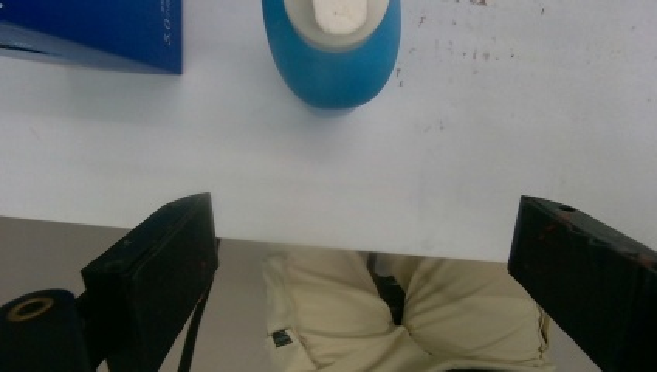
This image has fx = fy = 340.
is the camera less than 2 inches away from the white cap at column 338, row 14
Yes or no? No.
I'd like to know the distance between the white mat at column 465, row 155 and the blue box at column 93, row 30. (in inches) 11.2 inches.
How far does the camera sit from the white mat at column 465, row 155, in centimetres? 30.6 centimetres.
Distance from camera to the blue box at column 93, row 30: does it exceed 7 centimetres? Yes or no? Yes.
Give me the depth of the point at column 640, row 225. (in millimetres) 327 millimetres.
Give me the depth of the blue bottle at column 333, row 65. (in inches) 4.6 inches.
